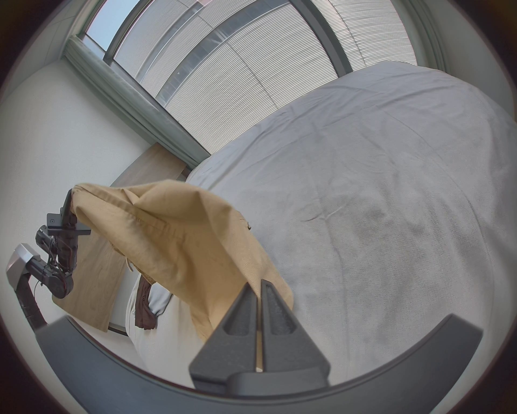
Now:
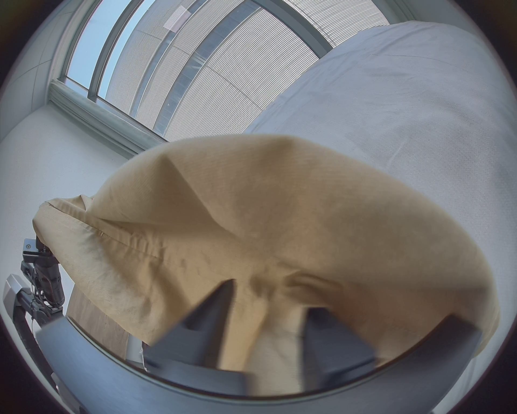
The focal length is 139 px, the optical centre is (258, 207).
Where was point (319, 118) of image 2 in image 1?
[308, 159]
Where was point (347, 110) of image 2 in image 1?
[327, 163]
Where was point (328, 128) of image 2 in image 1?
[310, 173]
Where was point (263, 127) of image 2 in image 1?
[268, 138]
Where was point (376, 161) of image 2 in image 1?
[322, 212]
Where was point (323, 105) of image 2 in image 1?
[316, 147]
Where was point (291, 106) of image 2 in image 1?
[295, 128]
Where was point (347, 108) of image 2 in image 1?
[328, 161]
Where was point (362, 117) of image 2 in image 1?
[332, 176]
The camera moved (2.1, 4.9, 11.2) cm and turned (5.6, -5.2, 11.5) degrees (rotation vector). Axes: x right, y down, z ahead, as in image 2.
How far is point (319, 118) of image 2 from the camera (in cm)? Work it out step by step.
Match in image 1: (308, 159)
Lens distortion: too large to triangulate
Estimated depth ≈ 21.7 cm
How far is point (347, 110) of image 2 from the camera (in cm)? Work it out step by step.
Match in image 1: (327, 163)
Lens distortion: too large to triangulate
Estimated depth ≈ 16.5 cm
